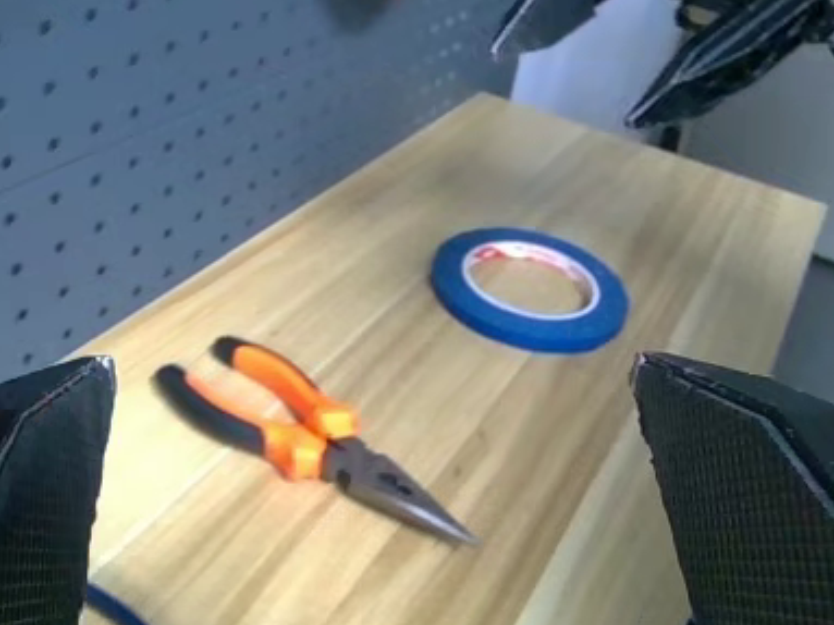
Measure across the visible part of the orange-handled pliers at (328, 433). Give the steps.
Actual size ≈ 3.8 cm
Opposite edges: (304, 478), (345, 404)
Size in pixels = √((345 − 304)² + (478 − 404)²) = 85 px
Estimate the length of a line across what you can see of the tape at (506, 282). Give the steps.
Actual size ≈ 10.9 cm
Opposite edges: (436, 259), (624, 322)
Size in pixels = √((624 − 436)² + (322 − 259)²) = 198 px
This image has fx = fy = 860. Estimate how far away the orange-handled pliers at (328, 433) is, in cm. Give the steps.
Depth = focal length × actual size / size in pixels = 860 × 3.8 / 85 = 38.4 cm
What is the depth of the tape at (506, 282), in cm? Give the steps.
Depth = focal length × actual size / size in pixels = 860 × 10.9 / 198 = 47.3 cm
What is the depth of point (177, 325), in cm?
43.7
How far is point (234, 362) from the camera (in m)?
0.41
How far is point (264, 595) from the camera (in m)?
0.31
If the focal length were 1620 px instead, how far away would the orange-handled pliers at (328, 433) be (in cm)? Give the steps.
Depth = focal length × actual size / size in pixels = 1620 × 3.8 / 85 = 72.4 cm
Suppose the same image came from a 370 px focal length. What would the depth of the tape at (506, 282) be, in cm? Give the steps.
Depth = focal length × actual size / size in pixels = 370 × 10.9 / 198 = 20.4 cm
